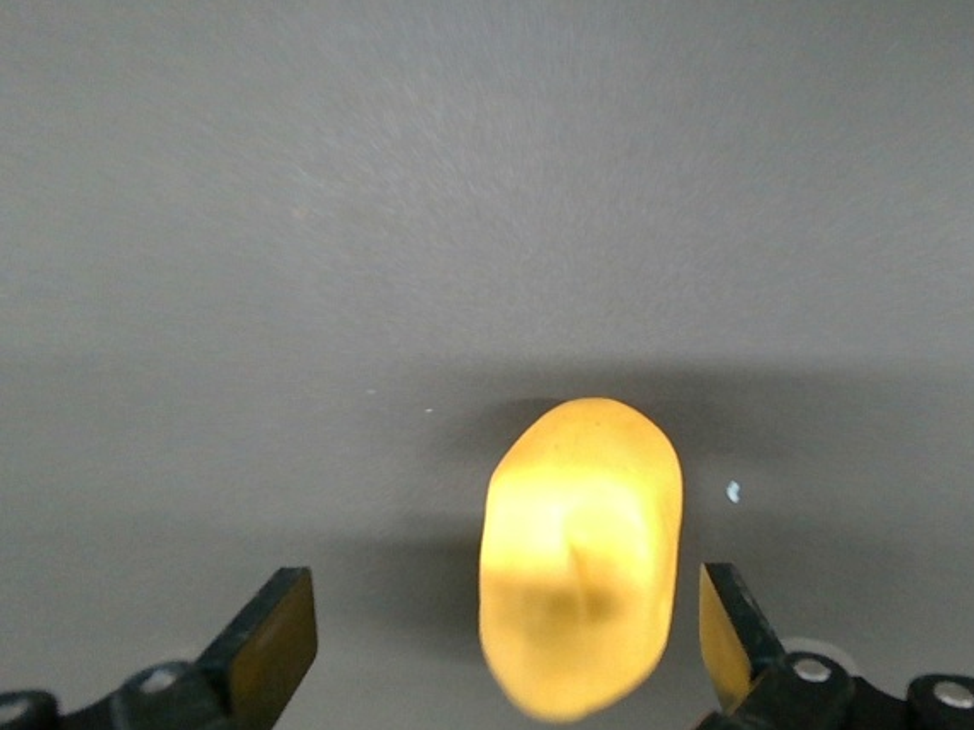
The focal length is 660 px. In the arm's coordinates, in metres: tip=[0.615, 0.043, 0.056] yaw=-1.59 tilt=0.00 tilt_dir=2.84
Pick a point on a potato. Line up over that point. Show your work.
Potato: at (582, 556)
Spot straight below the gripper: (510, 599)
Error right in the picture ≈ 0.019 m
Error up in the picture ≈ 0.011 m
Picture right, in the arm's axes = (cos(yaw), sin(yaw)) = (cos(-1.59), sin(-1.59)) = (-0.019, -1.000)
Picture up, in the arm's axes = (-sin(yaw), cos(yaw)) = (1.000, -0.019)
Move = error right · picture right + error up · picture up = 0.019 · (-0.019, -1.000) + 0.011 · (1.000, -0.019) = (0.011, -0.019) m
Target = tip + move = (0.615, 0.043) + (0.011, -0.019) = (0.626, 0.024) m
Length of the move = √(0.011² + (-0.019)²) = 0.022 m
Lined up before the move (within 0.02 m)? 0.022 ≥ 0.02, so no
